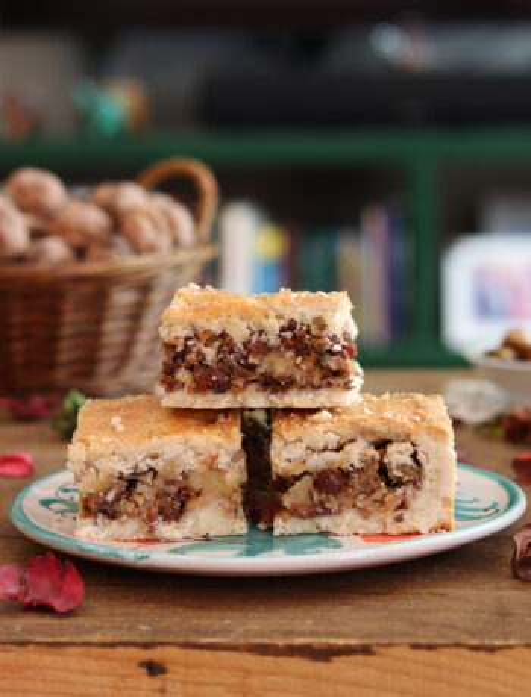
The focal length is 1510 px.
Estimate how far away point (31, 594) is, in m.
0.466
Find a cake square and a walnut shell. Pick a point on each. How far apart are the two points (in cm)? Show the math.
Cake square: at (258, 350), depth ≈ 54.5 cm
Walnut shell: at (81, 225), depth ≈ 74.6 cm
Offset in the image plane ≈ 10.8 cm
Depth offset = 74.6 − 54.5 = 20.1 cm
Straight-line distance = √(offset in the image plane² + depth offset²) = √(10.8² + 20.1²) = 22.8 cm
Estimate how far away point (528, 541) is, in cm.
48.9
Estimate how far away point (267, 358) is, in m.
0.546
